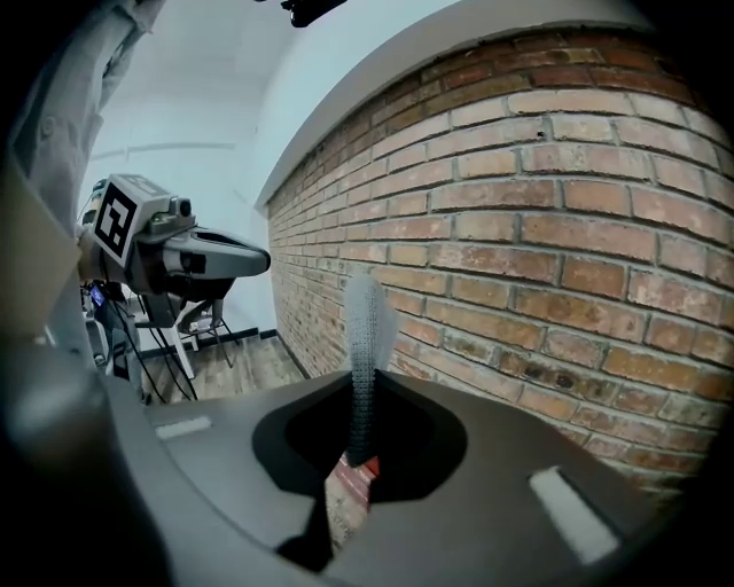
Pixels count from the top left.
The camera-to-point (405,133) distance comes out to 342 millimeters.
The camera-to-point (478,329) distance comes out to 295 millimeters.
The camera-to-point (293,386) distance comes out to 76 millimeters.
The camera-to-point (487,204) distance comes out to 252 millimeters.
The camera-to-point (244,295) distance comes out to 1679 millimeters.
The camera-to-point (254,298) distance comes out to 1730 millimeters.
